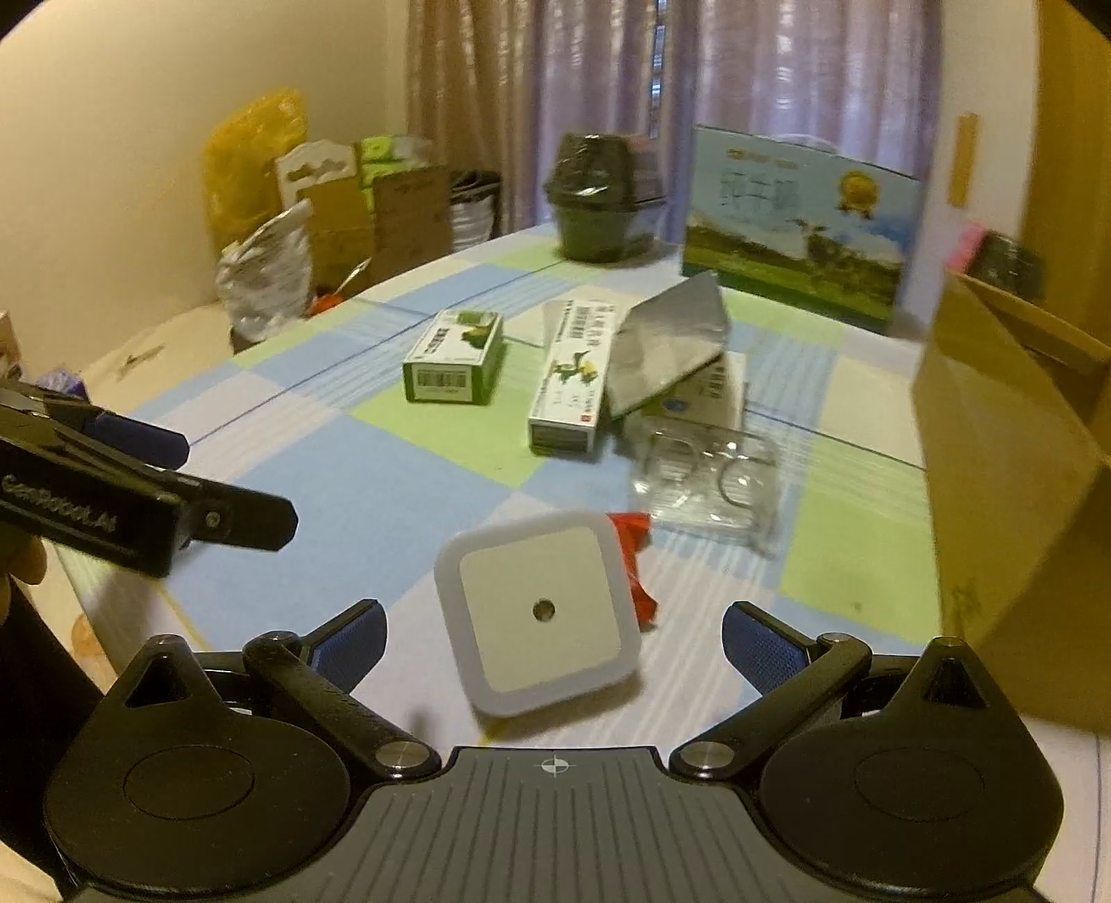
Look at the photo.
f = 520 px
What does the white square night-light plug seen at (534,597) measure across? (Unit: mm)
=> Just about 62mm.
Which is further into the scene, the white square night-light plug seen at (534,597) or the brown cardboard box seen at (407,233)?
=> The brown cardboard box is the more distant one.
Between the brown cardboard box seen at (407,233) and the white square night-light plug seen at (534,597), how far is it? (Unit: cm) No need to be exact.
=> Best guess: 132cm.
